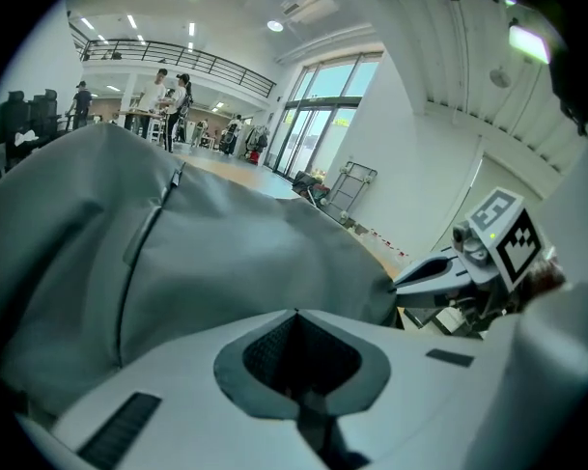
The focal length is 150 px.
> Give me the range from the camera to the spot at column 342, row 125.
~2.92m
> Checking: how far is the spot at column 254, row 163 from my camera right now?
~5.24m
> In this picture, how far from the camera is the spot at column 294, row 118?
~4.04m
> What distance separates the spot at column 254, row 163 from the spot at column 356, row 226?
~4.67m
